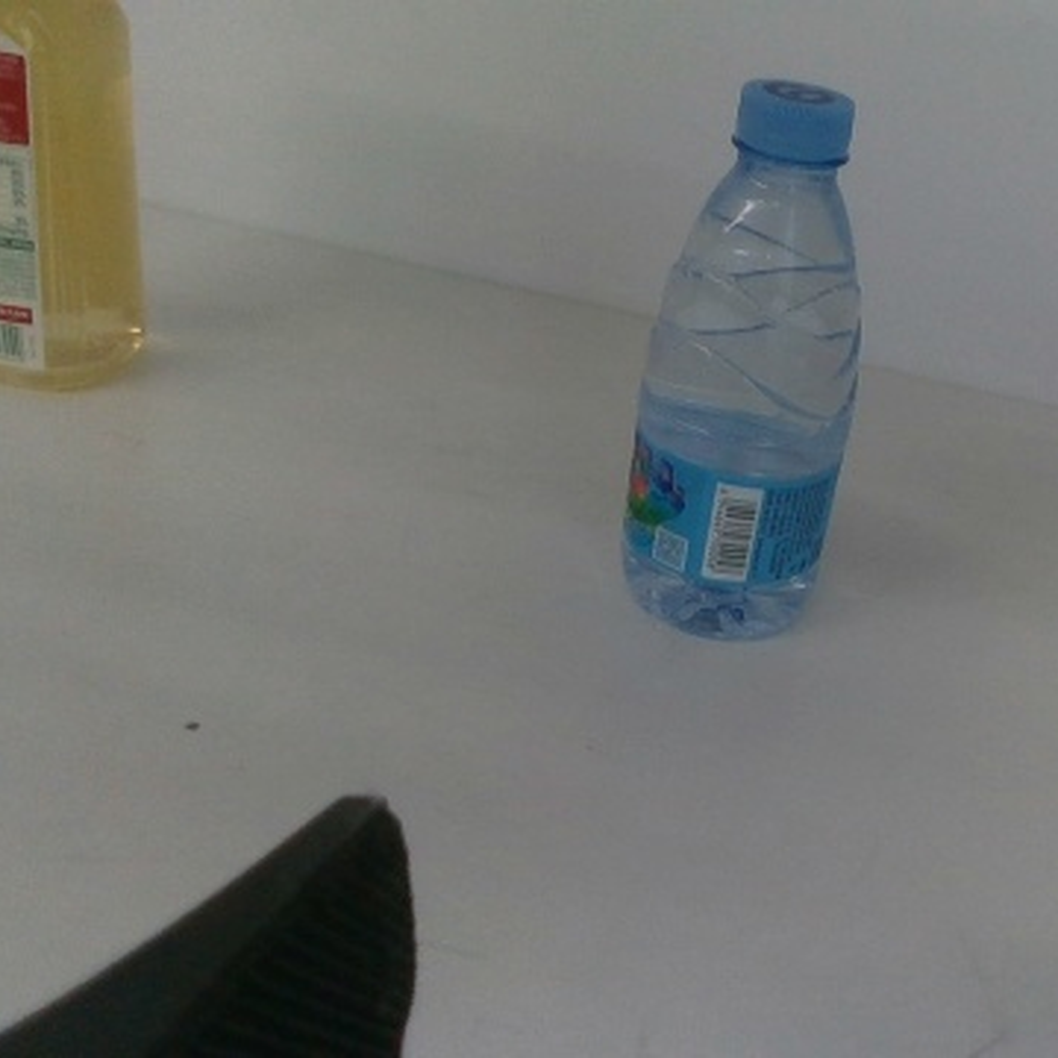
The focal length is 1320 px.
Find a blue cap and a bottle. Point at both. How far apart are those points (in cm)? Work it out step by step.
Blue cap: pixel (792, 116), depth ≈ 35.1 cm
Bottle: pixel (747, 392), depth ≈ 38.1 cm
Difference across the image ≈ 7.0 cm
Depth difference = 38.1 - 35.1 = 3.0 cm
Distance = sqrt(difference across the image^2 + depth difference^2) = sqrt(7.0^2 + 3.0^2) = 7.6 cm
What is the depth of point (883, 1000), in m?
0.304
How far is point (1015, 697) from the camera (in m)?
0.421
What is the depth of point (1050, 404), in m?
0.640
